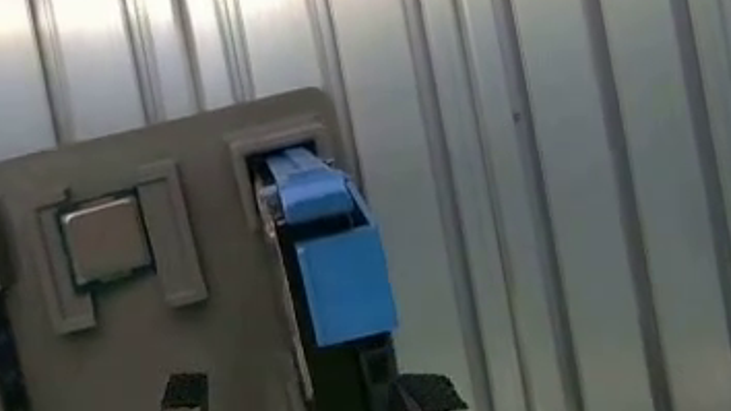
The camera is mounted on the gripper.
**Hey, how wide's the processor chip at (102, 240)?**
Around 1.3 in

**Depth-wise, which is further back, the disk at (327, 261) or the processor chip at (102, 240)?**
The processor chip

